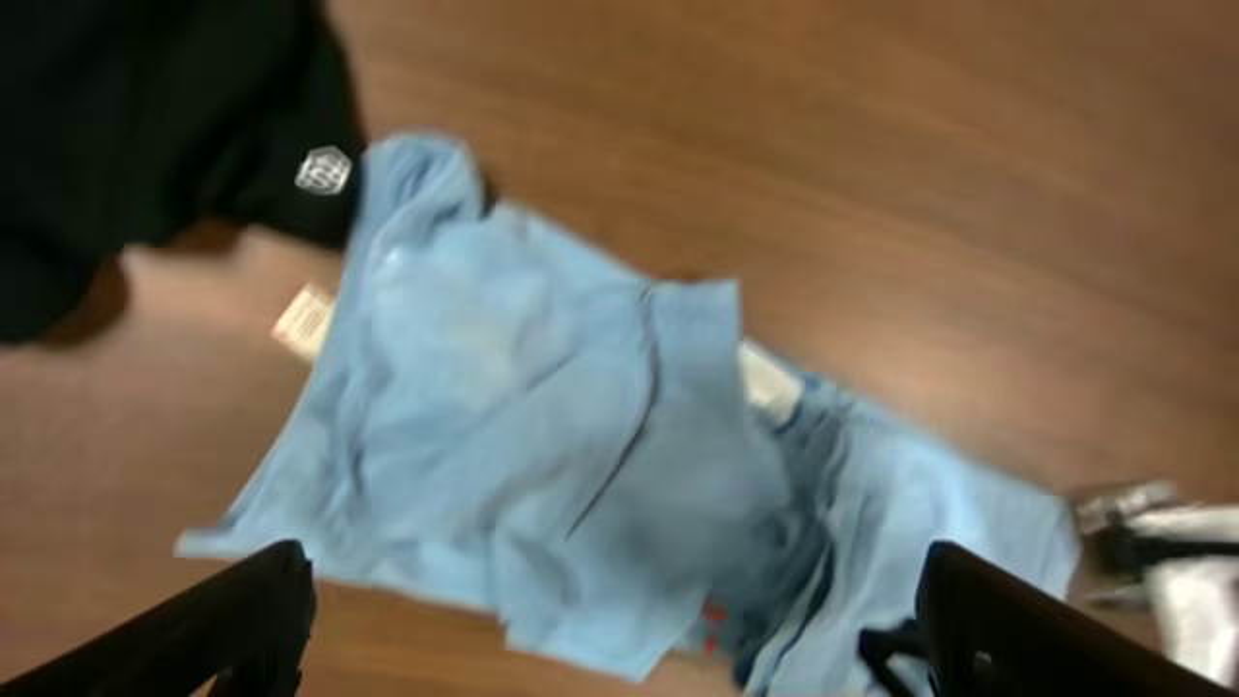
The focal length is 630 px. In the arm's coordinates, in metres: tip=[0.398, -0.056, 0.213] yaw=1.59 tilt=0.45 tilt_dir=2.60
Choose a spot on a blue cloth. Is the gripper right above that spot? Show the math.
Blue cloth: at (523, 467)
Going straight down, the gripper lands at: (505, 386)
Offset right in the image: about 0.007 m
Offset up in the image: about -0.038 m
Image right, in the arm's axes = (cos(yaw), sin(yaw)) = (cos(1.59), sin(1.59)) = (-0.019, 1.000)
Image up, in the arm's axes = (-sin(yaw), cos(yaw)) = (-1.000, -0.019)
Move = offset right * image right + offset up * image up = 0.007 * (-0.019, 1.000) + (-0.038) * (-1.000, -0.019) = (0.038, 0.008) m
Target = tip + move = (0.398, -0.056) + (0.038, 0.008) = (0.436, -0.048) m
Distance to move = sqrt(0.038^2 + 0.008^2) = 0.039 m
Lined up (within 0.02 m)? 0.039 >= 0.02, so no
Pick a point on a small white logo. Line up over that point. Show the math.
Small white logo: at (324, 171)
Going straight down, the gripper lands at: (505, 386)
Offset right in the image: about -0.078 m
Offset up in the image: about 0.096 m
Image right, in the arm's axes = (cos(yaw), sin(yaw)) = (cos(1.59), sin(1.59)) = (-0.019, 1.000)
Image up, in the arm's axes = (-sin(yaw), cos(yaw)) = (-1.000, -0.019)
Move = offset right * image right + offset up * image up = -0.078 * (-0.019, 1.000) + 0.096 * (-1.000, -0.019) = (-0.095, -0.080) m
Target = tip + move = (0.398, -0.056) + (-0.095, -0.080) = (0.303, -0.136) m
Distance to move = sqrt((-0.095)^2 + (-0.080)^2) = 0.124 m
Lined up before the move (within 0.02 m)? 0.124 >= 0.02, so no
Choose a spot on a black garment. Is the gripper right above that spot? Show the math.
Black garment: at (175, 97)
Going straight down, the gripper lands at: (505, 386)
Offset right in the image: about -0.127 m
Offset up in the image: about 0.117 m
Image right, in the arm's axes = (cos(yaw), sin(yaw)) = (cos(1.59), sin(1.59)) = (-0.019, 1.000)
Image up, in the arm's axes = (-sin(yaw), cos(yaw)) = (-1.000, -0.019)
Move = offset right * image right + offset up * image up = -0.127 * (-0.019, 1.000) + 0.117 * (-1.000, -0.019) = (-0.115, -0.129) m
Target = tip + move = (0.398, -0.056) + (-0.115, -0.129) = (0.283, -0.185) m
Distance to move = sqrt((-0.115)^2 + (-0.129)^2) = 0.173 m
Lined up (within 0.02 m)? 0.173 >= 0.02, so no
